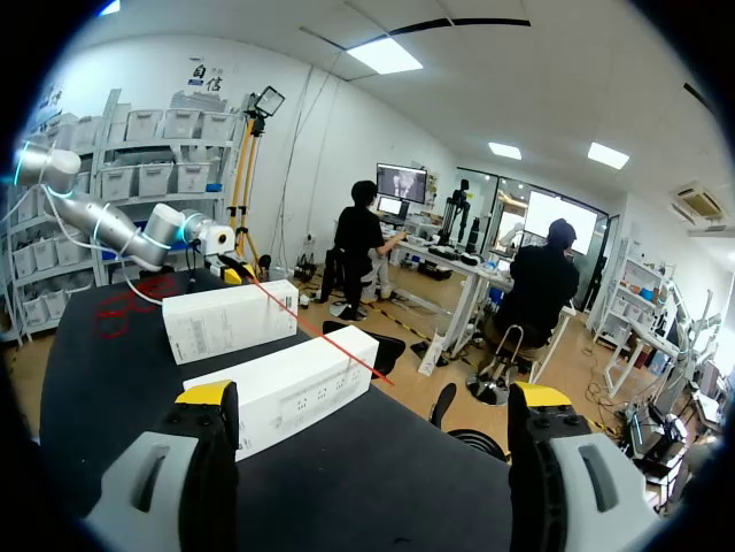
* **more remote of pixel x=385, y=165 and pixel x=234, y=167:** Pixel x=385, y=165
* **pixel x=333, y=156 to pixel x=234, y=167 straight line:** 1.58 metres
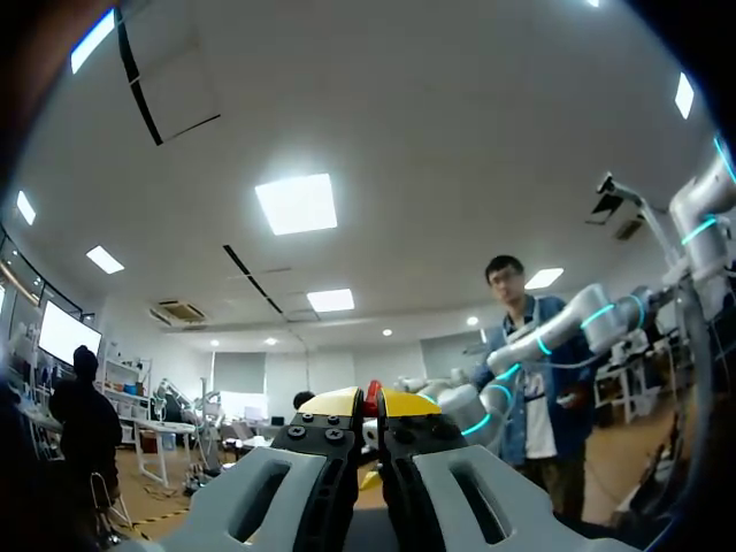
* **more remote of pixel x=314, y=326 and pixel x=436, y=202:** Pixel x=314, y=326
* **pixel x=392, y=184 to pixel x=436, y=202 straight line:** 0.47 metres
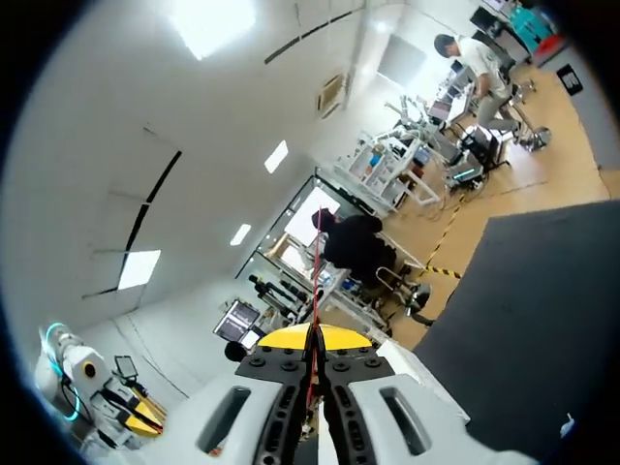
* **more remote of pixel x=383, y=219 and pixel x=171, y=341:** Pixel x=383, y=219
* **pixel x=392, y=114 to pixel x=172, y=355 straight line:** 6.91 metres
